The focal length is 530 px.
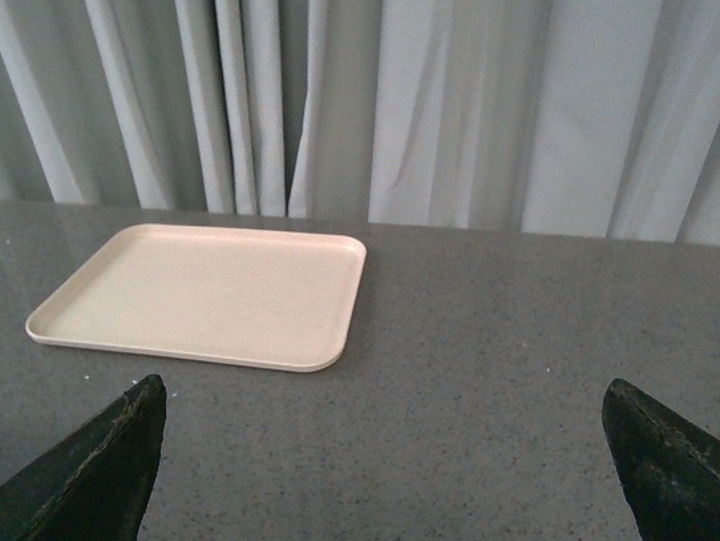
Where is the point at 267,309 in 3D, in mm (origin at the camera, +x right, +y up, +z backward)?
(-92, -39, -526)

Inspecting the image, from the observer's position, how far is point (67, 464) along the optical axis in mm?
71

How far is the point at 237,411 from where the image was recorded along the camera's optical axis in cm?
41.4

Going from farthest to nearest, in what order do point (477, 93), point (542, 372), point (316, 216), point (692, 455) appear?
point (316, 216), point (477, 93), point (542, 372), point (692, 455)

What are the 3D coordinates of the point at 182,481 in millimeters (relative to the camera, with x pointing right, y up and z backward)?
(-123, -147, -360)

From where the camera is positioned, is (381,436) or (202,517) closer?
(202,517)

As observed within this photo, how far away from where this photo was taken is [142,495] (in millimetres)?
88

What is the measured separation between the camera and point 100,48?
607mm

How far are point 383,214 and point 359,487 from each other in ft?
1.28

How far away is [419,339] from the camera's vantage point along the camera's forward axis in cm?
49.0

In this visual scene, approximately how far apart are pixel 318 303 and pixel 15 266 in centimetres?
36.4

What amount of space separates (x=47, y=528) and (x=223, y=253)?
57.2cm

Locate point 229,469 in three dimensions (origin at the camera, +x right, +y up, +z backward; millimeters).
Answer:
(-93, -141, -368)

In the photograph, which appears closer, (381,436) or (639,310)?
(381,436)

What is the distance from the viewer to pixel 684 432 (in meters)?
0.08

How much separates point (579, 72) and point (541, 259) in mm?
202

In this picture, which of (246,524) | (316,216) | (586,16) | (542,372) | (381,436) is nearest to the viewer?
(246,524)

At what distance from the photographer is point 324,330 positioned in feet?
1.63

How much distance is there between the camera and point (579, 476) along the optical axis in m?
0.37

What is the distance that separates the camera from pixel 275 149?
2.140 feet

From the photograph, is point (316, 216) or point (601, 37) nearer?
point (601, 37)

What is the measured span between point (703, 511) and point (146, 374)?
44.2 centimetres

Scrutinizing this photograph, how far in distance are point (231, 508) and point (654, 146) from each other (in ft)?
1.77
